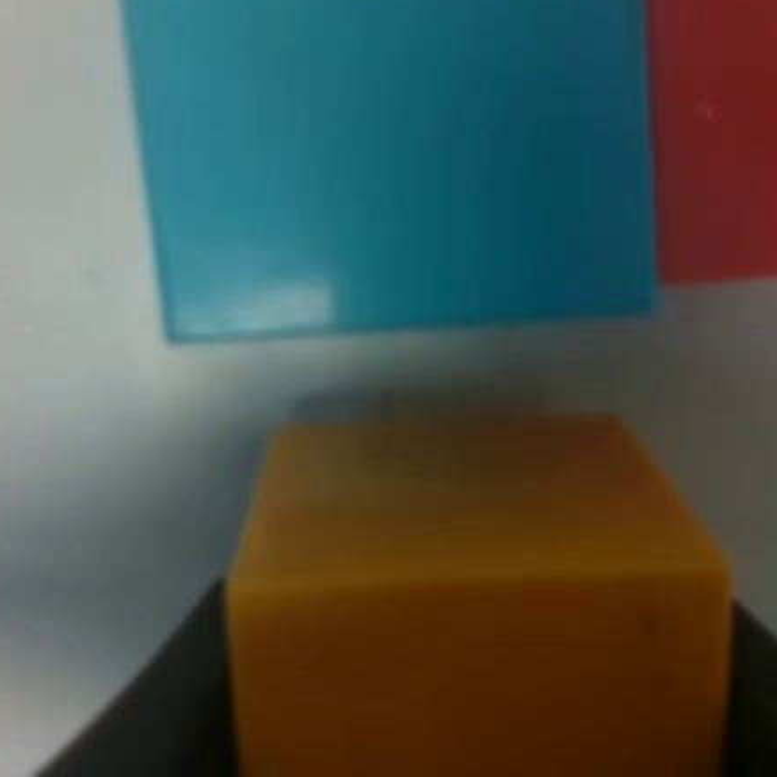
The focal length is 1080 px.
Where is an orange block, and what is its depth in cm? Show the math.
Position in the image: (470, 598)
Endpoints: (228, 596), (729, 596)
Span in pixels = 729 - 228 = 501 px
Real span ~ 4.5 cm
Depth = focal length * real span / span in pixels = 1080 * 4.5 / 501 = 9.7 cm
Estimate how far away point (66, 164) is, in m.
0.129
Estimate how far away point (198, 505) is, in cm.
13.6
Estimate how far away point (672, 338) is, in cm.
12.8
